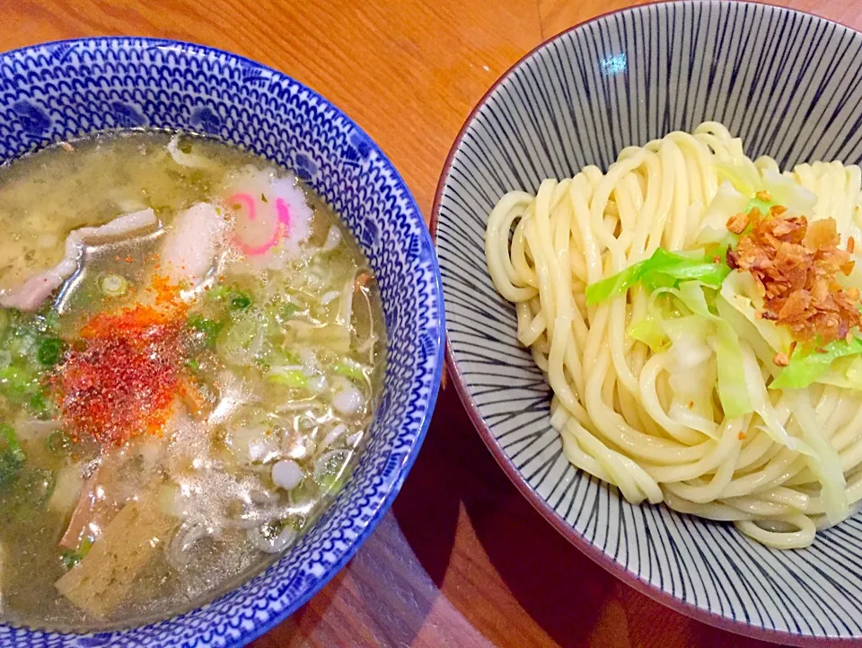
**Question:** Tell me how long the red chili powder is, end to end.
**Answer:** 5.2 cm

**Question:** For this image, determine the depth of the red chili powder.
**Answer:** 28.6 cm

